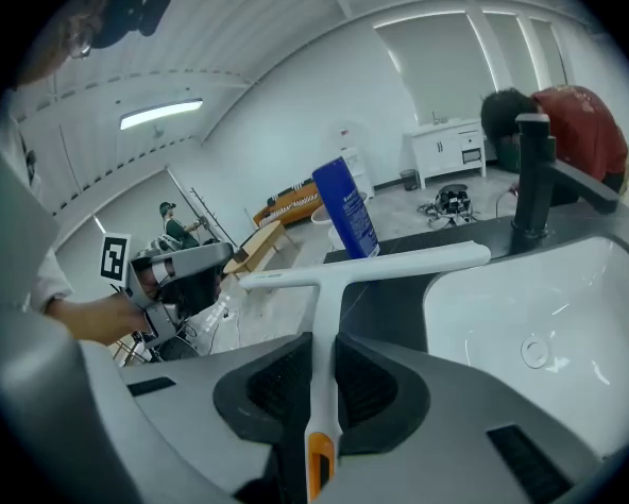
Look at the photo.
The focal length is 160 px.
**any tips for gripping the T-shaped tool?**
Grip the handle firmly, keep the blade level.

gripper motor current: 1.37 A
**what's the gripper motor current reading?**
The gripper motor current reads 1.37 A.

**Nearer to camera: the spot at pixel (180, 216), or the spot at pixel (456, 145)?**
spot at pixel (456, 145)

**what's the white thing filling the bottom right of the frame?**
It's a white sink basin with a round drain.

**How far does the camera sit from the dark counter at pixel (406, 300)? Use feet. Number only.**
0.7

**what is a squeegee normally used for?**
It's for wiping water off smooth surfaces like glass, mirrors or counters.

